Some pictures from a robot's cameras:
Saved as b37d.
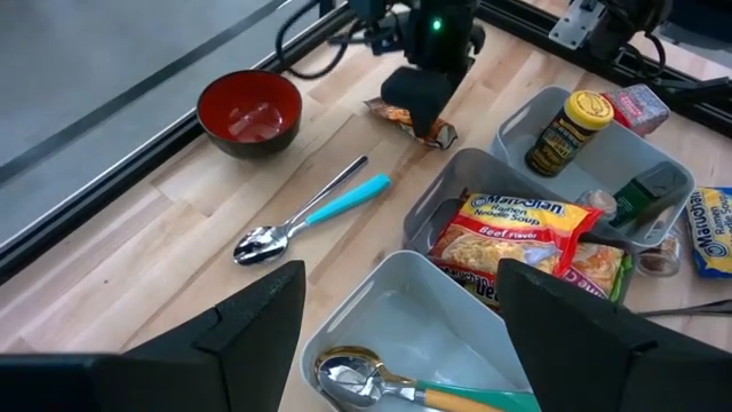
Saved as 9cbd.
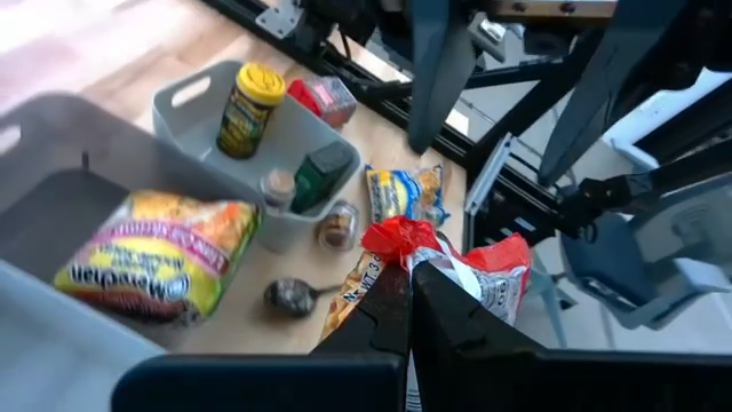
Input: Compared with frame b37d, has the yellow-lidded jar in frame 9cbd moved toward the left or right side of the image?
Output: left
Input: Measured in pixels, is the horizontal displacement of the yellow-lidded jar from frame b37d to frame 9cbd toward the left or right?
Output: left
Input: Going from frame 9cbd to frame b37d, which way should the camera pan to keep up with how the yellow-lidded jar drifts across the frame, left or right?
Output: right
